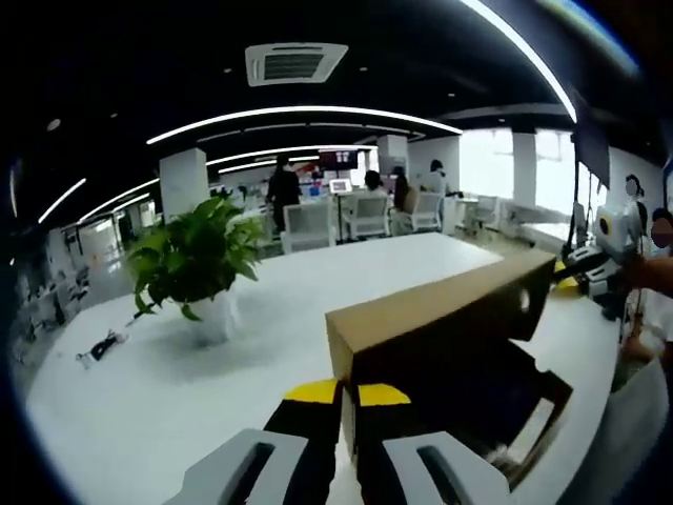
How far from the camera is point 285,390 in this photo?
34.6 cm

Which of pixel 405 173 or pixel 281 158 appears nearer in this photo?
pixel 281 158

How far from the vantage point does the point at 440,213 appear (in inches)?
130.81

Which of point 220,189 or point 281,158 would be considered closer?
point 281,158

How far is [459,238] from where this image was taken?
12.590 ft

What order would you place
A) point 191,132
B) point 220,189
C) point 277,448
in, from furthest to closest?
point 220,189
point 191,132
point 277,448

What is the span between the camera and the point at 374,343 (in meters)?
0.10

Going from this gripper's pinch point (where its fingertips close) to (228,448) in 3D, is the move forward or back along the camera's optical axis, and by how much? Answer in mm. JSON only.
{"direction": "back", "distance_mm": 79}

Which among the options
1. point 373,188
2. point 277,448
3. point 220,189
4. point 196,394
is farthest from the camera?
point 220,189

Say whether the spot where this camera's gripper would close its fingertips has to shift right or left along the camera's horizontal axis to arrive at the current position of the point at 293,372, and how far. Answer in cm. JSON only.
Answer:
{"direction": "left", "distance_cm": 10.0}

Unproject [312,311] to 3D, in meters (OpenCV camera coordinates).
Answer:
(-0.093, 0.094, 0.581)

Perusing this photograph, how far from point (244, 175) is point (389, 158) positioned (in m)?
4.33

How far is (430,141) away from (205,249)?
6363 millimetres

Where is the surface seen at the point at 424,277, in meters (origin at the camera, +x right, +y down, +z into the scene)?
(0.259, 0.002, 0.731)

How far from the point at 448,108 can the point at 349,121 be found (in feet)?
7.43

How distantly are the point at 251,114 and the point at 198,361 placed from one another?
4.00 metres

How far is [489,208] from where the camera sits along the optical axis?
3.69m

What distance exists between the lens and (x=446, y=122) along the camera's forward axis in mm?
3890

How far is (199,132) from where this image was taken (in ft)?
10.24

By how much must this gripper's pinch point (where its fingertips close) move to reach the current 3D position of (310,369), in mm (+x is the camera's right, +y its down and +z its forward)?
(-68, 126, 270)

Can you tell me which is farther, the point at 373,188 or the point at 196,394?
the point at 373,188

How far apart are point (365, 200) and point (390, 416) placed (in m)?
2.47

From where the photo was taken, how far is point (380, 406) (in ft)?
0.26

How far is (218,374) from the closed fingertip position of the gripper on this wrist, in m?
0.39

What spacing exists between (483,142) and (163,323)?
571.2 centimetres

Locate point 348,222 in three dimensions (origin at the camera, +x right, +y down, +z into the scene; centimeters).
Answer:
(0.6, -66.4, 269.2)

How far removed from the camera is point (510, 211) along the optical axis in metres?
3.45
